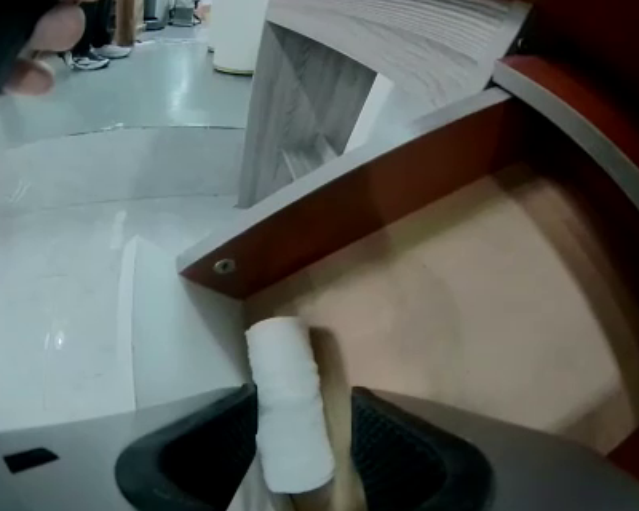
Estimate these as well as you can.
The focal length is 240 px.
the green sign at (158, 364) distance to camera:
green sign not found
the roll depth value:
9.1 cm
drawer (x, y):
(491, 293)
